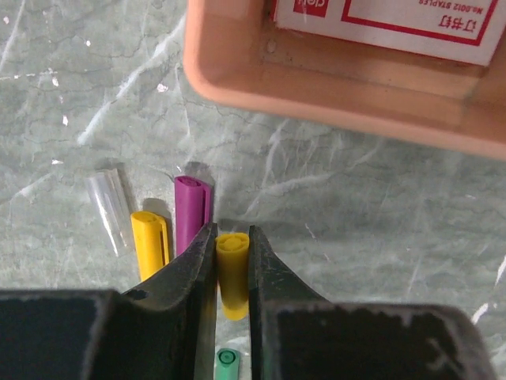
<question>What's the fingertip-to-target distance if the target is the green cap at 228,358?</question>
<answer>7.9 centimetres</answer>
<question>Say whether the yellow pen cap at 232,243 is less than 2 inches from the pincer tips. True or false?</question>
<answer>True</answer>
